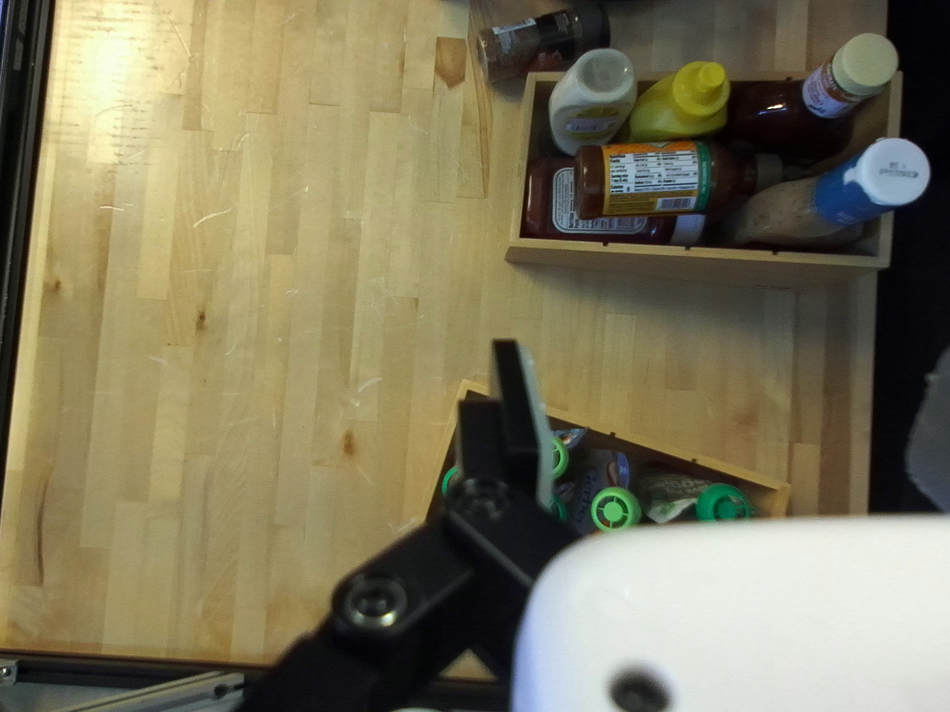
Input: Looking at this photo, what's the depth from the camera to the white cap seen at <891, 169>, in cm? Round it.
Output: 43
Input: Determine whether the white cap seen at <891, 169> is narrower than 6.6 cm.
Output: yes
